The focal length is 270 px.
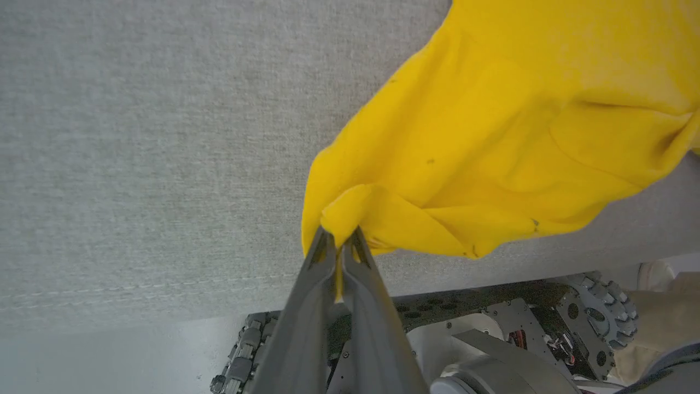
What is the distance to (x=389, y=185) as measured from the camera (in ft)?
0.40

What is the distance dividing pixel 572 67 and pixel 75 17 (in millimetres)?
223

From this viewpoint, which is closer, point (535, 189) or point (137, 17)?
point (137, 17)

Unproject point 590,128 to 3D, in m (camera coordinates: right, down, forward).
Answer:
(0.137, -0.035, 0.147)

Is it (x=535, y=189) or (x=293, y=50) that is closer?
(x=293, y=50)

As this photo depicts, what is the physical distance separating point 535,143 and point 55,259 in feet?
0.74

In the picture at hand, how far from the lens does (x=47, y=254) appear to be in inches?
3.95

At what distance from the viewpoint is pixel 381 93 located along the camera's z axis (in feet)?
0.38

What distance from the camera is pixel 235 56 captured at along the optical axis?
0.355 ft

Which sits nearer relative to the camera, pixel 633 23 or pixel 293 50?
pixel 293 50

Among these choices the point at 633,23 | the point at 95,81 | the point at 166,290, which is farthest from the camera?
the point at 633,23

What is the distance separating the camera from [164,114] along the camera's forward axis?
0.341ft

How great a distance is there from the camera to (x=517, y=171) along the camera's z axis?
14.1 cm

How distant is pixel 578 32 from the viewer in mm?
134

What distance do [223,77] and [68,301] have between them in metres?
0.12

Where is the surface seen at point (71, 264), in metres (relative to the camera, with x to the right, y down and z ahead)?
(-0.112, 0.030, 0.104)

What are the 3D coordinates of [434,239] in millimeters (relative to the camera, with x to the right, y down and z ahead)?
(41, 23, 126)

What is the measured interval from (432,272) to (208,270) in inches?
4.98

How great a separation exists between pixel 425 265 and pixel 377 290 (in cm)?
10.5

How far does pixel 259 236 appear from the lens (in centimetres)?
12.6

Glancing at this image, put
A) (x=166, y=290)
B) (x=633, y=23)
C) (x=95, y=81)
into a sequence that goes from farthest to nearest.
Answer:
(x=633, y=23) > (x=166, y=290) > (x=95, y=81)

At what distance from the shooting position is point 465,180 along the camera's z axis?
135 millimetres
